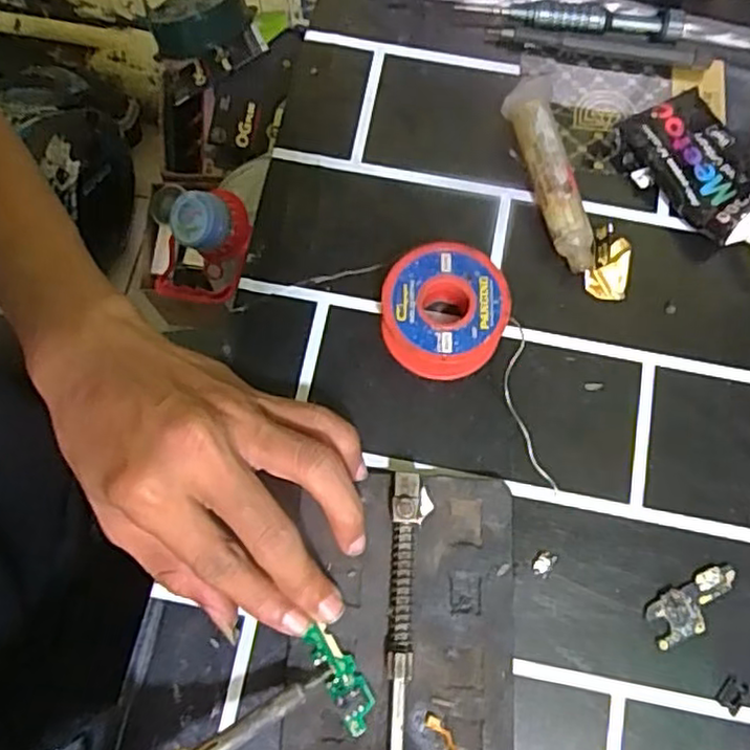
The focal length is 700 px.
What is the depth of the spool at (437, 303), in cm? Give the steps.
Opposite edges: (445, 242), (445, 382)
True size ≈ 6.2 cm
Size in the image = 382 − 242 = 140 px
Depth = focal length × true size ÷ size in the image = 700 × 6.2 ÷ 140 = 31.0 cm
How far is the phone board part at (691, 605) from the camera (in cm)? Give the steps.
Opposite edges: (648, 621), (736, 570)
True size ≈ 4.2 cm
Size in the image = √((736 − 648)² + (621 − 570)²) = 102 px
Depth = focal length × true size ÷ size in the image = 700 × 4.2 ÷ 102 = 28.8 cm
